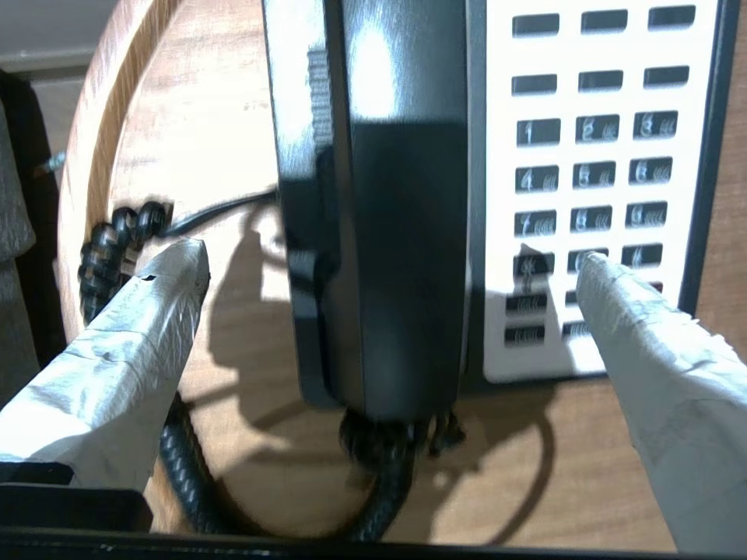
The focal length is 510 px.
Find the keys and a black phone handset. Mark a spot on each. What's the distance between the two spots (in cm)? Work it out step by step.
Keys: pixel (593, 175), depth ≈ 16.7 cm
Black phone handset: pixel (391, 234), depth ≈ 13.3 cm
Difference across the image ≈ 7.3 cm
Depth difference = 16.7 − 13.3 = 3.4 cm
Distance = √(difference across the image² + depth difference²) = √(7.3² + 3.4²) = 8.1 cm
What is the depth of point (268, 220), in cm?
20.6
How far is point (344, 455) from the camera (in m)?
0.225
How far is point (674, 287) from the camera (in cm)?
18.1
